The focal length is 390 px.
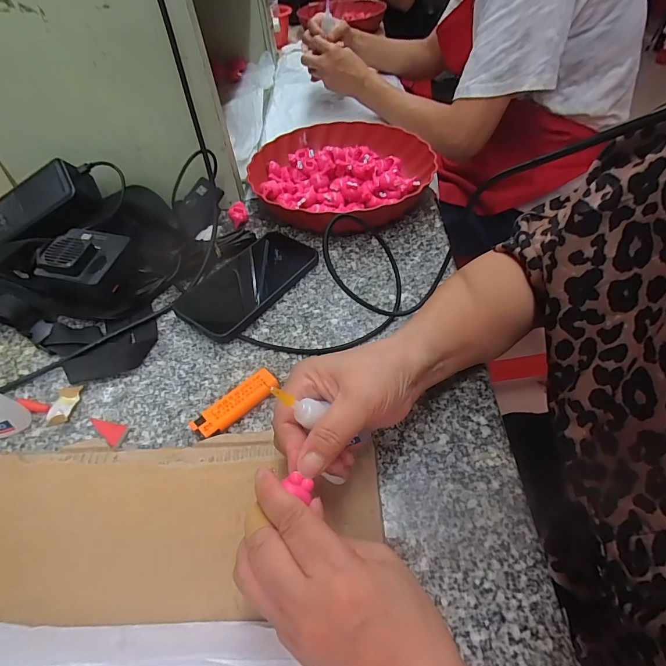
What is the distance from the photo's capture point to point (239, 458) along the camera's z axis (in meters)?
0.305

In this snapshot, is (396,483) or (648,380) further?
(396,483)

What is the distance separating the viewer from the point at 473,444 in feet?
1.019

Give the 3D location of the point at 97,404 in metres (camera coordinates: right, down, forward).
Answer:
(-0.215, 0.066, 0.355)

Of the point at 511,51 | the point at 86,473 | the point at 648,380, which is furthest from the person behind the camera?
the point at 511,51

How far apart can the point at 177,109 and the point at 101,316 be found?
10.09 inches

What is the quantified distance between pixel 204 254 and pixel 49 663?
1.197 ft

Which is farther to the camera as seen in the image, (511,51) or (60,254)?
(511,51)

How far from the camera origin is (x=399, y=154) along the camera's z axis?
0.583 meters

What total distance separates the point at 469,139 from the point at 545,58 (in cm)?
13.0

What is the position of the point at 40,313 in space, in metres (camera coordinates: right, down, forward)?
(-0.307, -0.020, 0.409)

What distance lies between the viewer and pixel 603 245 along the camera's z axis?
0.915ft

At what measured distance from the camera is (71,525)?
278 millimetres

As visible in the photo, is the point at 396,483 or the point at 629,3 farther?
the point at 629,3

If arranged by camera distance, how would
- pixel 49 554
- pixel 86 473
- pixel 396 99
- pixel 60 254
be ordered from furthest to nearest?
pixel 396 99 → pixel 60 254 → pixel 86 473 → pixel 49 554

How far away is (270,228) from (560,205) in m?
0.337

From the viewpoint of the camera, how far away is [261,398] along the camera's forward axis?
34.2 centimetres

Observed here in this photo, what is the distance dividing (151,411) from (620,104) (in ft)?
2.669

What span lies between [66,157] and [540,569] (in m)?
0.649

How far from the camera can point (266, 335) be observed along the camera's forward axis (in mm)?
397

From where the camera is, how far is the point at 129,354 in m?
0.372

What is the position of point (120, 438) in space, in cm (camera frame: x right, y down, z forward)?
(-17.8, 8.9, 32.6)

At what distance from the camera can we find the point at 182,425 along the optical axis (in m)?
0.337
